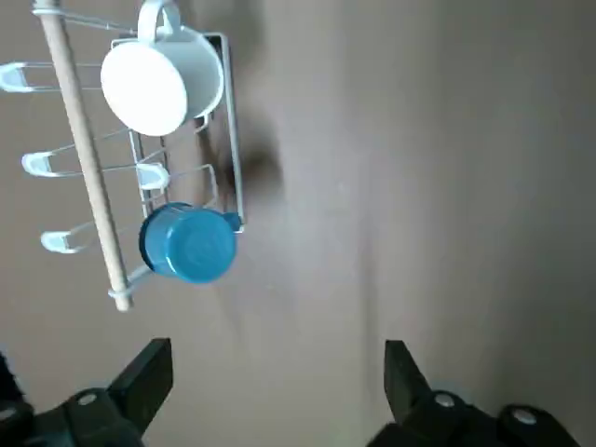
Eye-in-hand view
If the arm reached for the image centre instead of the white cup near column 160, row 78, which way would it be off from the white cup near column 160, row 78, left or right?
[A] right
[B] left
A

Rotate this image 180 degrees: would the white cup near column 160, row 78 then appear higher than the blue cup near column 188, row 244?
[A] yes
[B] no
B

